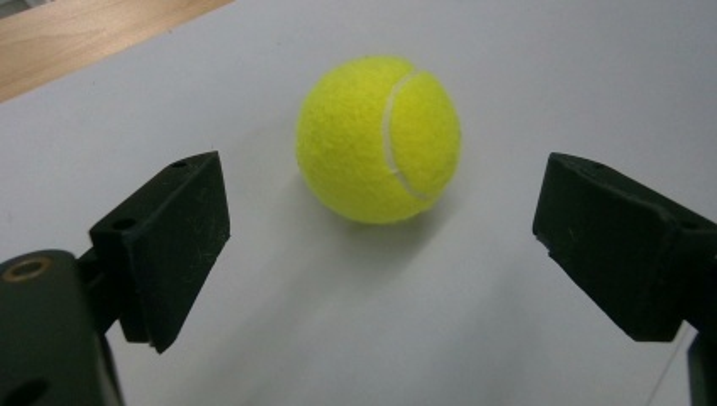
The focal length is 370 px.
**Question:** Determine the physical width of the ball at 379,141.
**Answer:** I'd put it at 6.0 cm.

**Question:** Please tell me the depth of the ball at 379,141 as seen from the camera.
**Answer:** That's 12.0 cm.

